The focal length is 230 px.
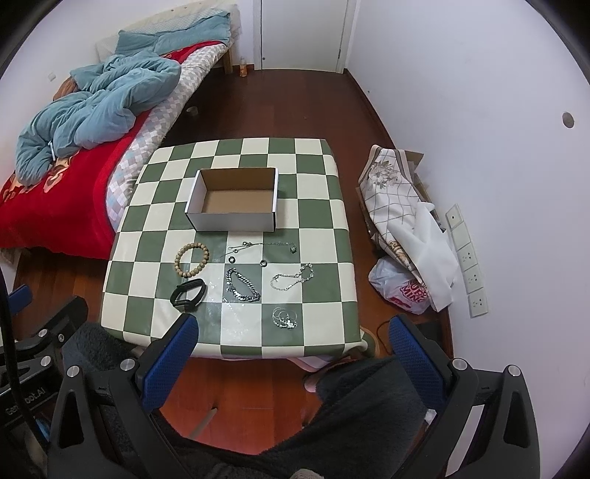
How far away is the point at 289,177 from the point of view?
21.66 inches

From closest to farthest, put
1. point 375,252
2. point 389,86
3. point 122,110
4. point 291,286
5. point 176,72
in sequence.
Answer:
point 291,286 → point 122,110 → point 176,72 → point 375,252 → point 389,86

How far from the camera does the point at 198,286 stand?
42.0 cm

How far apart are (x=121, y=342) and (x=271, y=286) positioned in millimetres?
366

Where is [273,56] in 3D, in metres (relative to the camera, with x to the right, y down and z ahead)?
(-0.210, -1.980, 1.689)

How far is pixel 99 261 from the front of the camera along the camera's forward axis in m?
0.858

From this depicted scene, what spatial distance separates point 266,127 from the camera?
132.9 centimetres

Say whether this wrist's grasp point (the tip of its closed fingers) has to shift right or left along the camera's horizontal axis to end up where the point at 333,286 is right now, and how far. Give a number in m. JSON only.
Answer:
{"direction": "right", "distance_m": 0.077}

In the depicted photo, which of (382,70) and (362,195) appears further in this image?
(382,70)

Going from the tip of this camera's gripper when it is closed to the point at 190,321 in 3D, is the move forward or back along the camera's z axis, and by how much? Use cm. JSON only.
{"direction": "back", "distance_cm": 3.1}

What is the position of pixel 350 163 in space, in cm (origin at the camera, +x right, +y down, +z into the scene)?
(33.1, -49.8, 121.9)

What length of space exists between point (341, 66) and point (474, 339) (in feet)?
8.528

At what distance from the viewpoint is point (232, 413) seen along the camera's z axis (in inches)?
25.98

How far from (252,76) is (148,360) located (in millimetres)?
2462

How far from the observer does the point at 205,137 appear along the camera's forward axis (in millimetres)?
1268

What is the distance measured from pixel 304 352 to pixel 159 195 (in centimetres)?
51.2

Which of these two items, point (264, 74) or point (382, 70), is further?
point (264, 74)

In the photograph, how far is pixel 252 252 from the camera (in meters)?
0.457

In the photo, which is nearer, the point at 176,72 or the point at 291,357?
the point at 291,357

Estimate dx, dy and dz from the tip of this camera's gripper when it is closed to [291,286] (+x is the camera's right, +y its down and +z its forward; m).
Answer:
(-0.005, 0.034, 0.302)

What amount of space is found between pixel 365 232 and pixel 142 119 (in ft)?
3.571

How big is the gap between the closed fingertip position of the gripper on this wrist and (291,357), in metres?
0.304

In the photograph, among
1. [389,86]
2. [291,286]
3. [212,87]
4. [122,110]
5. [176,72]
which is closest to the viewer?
[291,286]

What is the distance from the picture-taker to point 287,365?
759mm

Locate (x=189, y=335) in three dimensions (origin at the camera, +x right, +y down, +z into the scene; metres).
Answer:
(-0.050, 0.041, 0.095)

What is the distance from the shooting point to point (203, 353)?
37.2 centimetres

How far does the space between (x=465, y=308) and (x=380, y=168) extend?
25.93 inches
